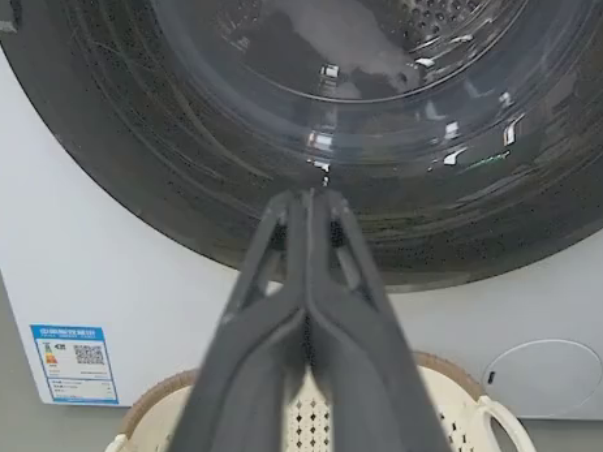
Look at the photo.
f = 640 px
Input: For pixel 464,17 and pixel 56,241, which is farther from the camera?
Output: pixel 56,241
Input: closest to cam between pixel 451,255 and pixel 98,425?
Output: pixel 451,255
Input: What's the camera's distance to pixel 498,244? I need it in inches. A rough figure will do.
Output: ~19in
